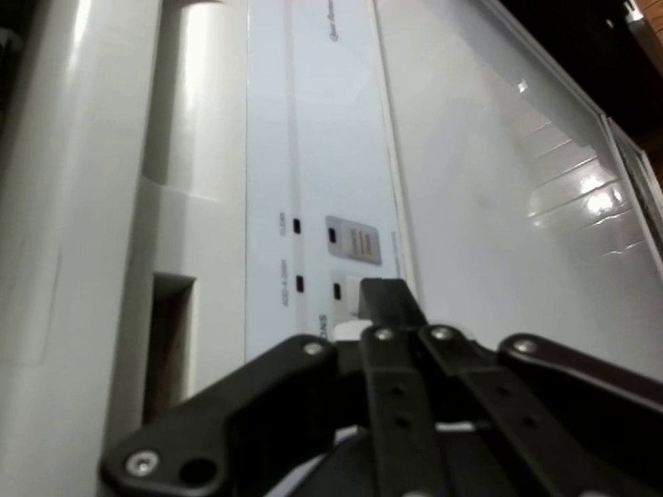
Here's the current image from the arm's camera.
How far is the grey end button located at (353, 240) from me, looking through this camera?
Approximately 19.1 centimeters
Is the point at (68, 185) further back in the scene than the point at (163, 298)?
No
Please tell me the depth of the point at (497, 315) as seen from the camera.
Approximately 27.0 centimeters
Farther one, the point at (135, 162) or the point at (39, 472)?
The point at (135, 162)
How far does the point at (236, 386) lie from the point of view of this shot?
Approximately 10.5 centimeters
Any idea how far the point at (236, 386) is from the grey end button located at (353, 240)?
Approximately 9.7 centimeters
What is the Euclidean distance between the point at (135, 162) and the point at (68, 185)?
Approximately 2.0 centimeters
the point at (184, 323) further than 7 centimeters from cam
Yes
